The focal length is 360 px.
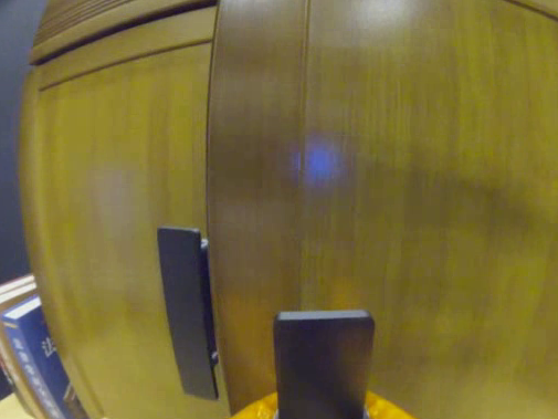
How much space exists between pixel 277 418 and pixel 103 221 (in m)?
0.234

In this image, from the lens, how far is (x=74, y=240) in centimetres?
28.6

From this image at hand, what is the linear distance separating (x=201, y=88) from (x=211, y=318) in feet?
0.583

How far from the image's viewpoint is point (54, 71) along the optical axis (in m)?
0.264

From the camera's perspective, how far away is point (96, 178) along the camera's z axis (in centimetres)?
26.8

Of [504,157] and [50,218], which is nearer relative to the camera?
[504,157]

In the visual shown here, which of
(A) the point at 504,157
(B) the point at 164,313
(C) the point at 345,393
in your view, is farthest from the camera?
(B) the point at 164,313

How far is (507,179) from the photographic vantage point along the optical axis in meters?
0.149

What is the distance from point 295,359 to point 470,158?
13.1 centimetres

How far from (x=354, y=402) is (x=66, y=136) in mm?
316

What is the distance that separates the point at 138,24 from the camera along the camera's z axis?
0.785ft

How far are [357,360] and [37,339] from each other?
45.5 cm

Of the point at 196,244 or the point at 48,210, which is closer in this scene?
the point at 196,244

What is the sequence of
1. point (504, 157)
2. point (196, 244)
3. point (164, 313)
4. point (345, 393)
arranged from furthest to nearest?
point (164, 313)
point (196, 244)
point (504, 157)
point (345, 393)

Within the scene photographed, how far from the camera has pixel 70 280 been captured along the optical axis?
0.298 meters

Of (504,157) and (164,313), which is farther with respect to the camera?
(164,313)

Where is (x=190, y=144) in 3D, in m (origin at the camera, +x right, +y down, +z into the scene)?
(-0.062, -0.053, 0.238)

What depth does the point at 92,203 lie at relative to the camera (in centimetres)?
27.3

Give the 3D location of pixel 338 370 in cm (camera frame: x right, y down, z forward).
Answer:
(1.9, 6.0, 10.4)

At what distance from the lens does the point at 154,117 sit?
9.59 inches

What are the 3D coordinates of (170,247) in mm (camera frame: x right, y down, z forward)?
(-69, 25, 214)

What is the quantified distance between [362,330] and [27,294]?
49.3 centimetres

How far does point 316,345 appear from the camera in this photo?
0.105 metres
